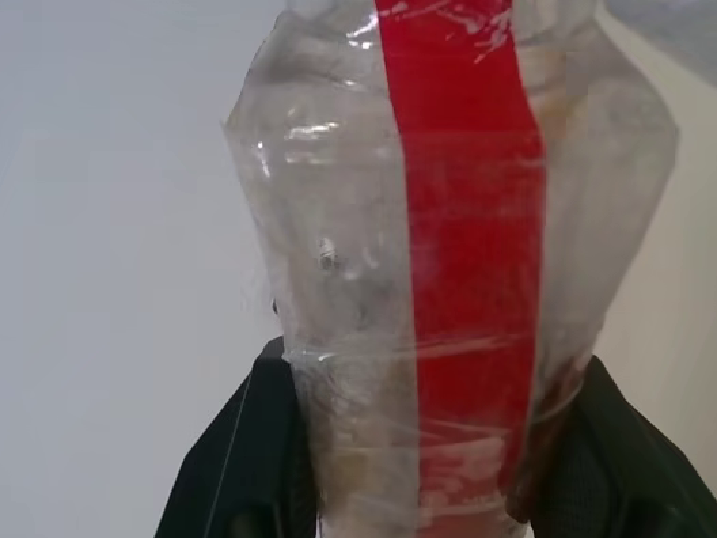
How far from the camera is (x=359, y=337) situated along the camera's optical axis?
0.199 ft

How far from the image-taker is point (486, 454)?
0.06 metres

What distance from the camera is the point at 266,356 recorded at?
0.08 m

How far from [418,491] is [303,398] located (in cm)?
1.8

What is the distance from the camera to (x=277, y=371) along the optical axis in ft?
0.24

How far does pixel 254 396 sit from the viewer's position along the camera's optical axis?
6.9 centimetres

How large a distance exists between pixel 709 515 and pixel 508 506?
24 mm

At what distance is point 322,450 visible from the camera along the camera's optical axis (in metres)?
0.07

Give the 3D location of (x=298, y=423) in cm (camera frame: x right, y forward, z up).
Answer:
(-0.8, 6.7, -1.9)

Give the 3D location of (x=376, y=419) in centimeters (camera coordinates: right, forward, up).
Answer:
(0.2, 6.2, -1.8)

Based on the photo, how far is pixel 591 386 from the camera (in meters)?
0.07

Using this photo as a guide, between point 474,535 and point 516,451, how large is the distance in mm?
15

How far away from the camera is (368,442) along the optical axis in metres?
0.06

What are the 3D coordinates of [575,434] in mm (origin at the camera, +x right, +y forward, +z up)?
(26, 64, -20)

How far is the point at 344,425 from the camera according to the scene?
64mm
